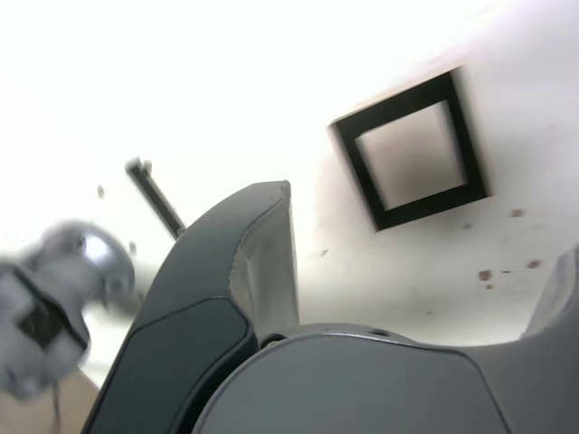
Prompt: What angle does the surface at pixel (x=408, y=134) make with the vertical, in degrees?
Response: 90°

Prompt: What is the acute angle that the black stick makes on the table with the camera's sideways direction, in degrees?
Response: 62°

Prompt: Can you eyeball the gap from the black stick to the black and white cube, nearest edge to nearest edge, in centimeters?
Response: 17.2 centimeters

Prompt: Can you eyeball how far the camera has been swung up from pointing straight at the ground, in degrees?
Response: 31°

